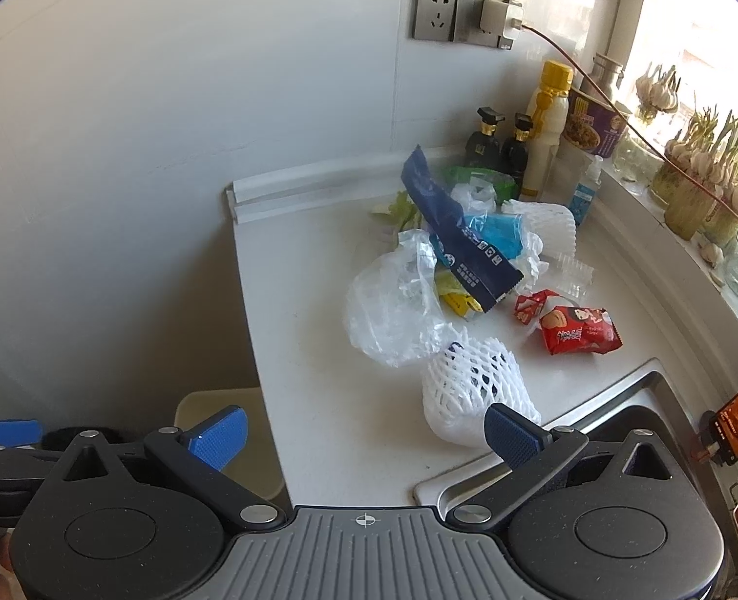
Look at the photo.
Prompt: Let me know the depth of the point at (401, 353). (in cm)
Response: roughly 33.1 centimetres

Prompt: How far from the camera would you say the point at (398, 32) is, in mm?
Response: roughly 396 millimetres

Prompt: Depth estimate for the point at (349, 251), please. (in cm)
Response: roughly 48.6 centimetres

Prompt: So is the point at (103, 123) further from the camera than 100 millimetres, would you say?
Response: yes

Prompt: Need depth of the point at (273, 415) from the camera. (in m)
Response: roughly 0.336 metres

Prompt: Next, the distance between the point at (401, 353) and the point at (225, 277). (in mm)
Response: roughly 415 millimetres

